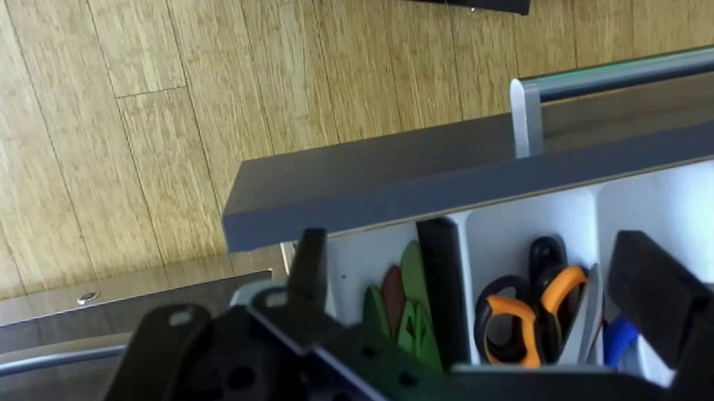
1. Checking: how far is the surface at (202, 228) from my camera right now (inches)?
It's roughly 41.5 inches from the lens.
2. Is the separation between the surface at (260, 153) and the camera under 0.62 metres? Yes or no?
No
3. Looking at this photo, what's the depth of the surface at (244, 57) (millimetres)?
Around 982 millimetres.
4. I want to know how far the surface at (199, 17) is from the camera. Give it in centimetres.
About 95.2 centimetres.
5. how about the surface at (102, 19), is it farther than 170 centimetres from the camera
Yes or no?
No
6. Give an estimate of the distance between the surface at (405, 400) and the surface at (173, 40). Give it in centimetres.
Around 99.1 centimetres.
